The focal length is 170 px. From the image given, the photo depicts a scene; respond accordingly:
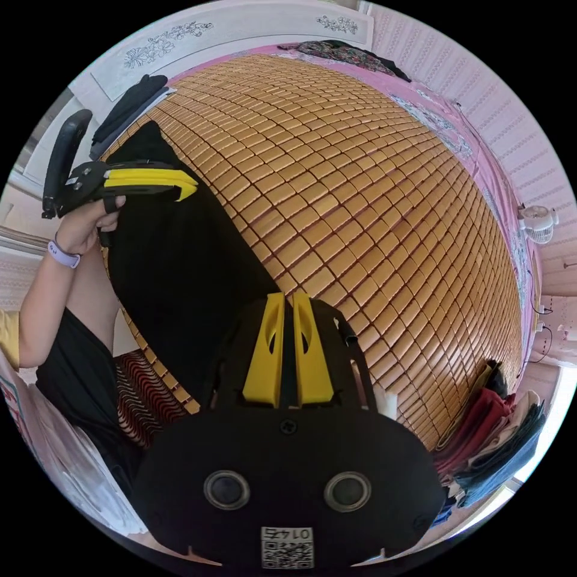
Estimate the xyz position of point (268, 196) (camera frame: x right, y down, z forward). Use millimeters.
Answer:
(-33, -147, 228)

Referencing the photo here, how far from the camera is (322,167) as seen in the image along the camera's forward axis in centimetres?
23.7

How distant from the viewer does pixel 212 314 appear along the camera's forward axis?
21.4 centimetres

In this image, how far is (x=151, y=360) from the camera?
0.696 feet

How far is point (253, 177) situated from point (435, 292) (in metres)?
0.369

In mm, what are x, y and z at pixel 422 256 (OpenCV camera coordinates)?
(234, -65, 240)

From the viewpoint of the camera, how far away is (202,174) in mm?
224

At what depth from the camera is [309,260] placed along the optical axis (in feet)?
0.750

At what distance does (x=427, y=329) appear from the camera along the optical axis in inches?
9.05

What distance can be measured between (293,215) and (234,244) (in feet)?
0.310

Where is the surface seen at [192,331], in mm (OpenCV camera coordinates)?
(-139, 53, 212)

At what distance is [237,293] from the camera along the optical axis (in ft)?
0.712

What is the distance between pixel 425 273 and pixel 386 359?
0.165 m

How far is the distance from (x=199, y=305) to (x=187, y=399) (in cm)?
16.0

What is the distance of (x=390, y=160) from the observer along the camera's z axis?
0.247 m

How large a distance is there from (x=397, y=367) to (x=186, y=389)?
13.28 inches

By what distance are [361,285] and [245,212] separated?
0.200 meters

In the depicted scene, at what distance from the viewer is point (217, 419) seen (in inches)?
1.76
